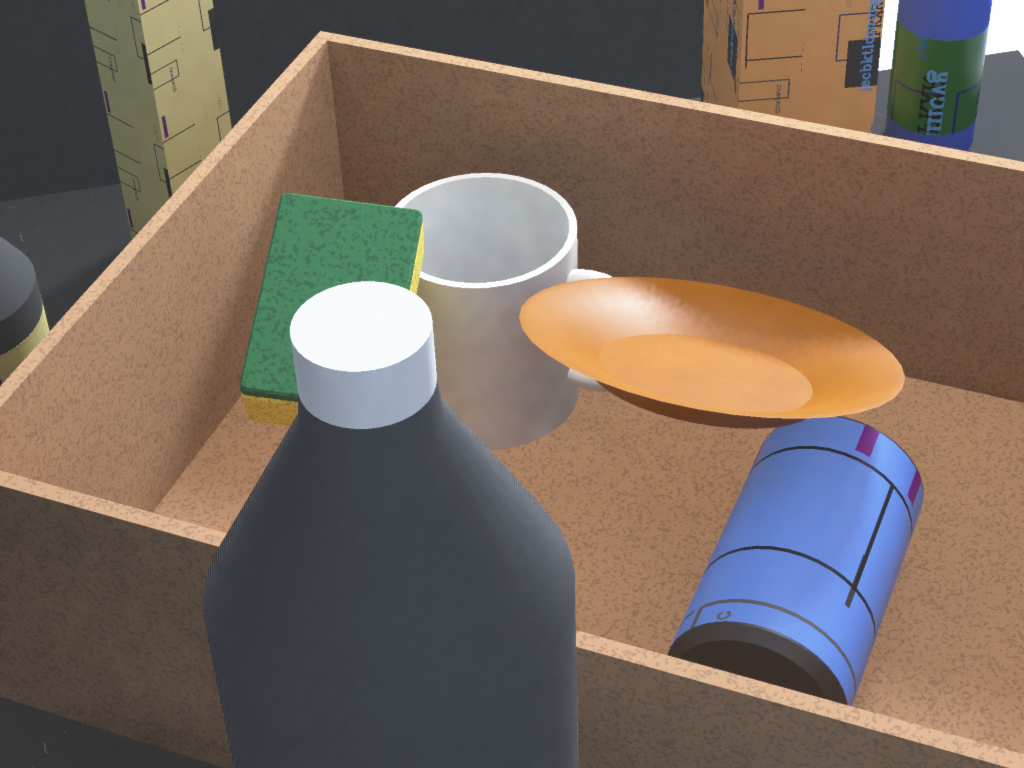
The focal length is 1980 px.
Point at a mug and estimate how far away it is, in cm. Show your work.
Position in the image: (485, 316)
Edge pixels: (486, 173), (549, 432)
Apparent span = √((549 - 486)² + (432 - 173)²) = 267 px
Real span ≈ 11.3 cm
Depth = focal length × real span / apparent span = 1980 × 11.3 / 267 = 83.8 cm
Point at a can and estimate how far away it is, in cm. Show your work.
Position in the image: (807, 560)
Edge pixels: (725, 525), (894, 584)
Apparent span = √((894 - 725)² + (584 - 525)²) = 179 px
Real span ≈ 6.5 cm
Depth = focal length × real span / apparent span = 1980 × 6.5 / 179 = 71.9 cm
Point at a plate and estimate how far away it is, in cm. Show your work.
Position in the image: (711, 351)
Edge pixels: (519, 316), (898, 392)
Apparent span = √((898 - 519)² + (392 - 316)²) = 387 px
Real span ≈ 14.3 cm
Depth = focal length × real span / apparent span = 1980 × 14.3 / 387 = 73.2 cm
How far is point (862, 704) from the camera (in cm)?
72.9
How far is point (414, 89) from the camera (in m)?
0.872
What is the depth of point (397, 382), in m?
0.410
